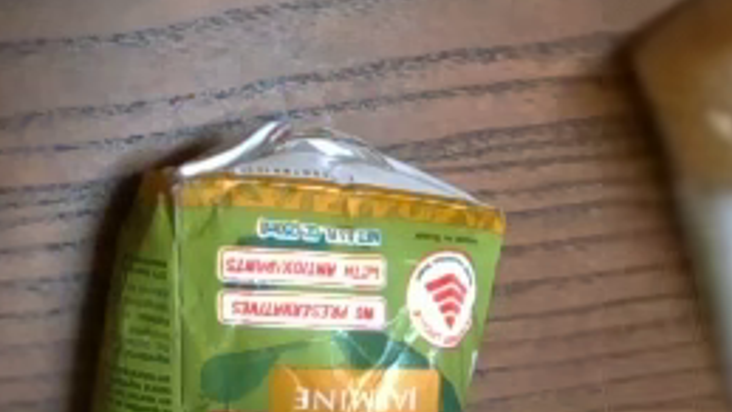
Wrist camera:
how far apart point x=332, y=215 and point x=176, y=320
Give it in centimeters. Around 2.7 cm, point to point.
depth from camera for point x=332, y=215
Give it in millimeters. Looks like 134 mm.
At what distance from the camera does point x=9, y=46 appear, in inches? Estimated at 6.3 in.
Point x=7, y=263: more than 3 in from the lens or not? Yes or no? yes
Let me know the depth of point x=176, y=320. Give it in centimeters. It's roughly 13.2 cm from the lens.
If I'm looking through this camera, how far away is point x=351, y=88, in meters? Roughly 0.182 m from the viewpoint.
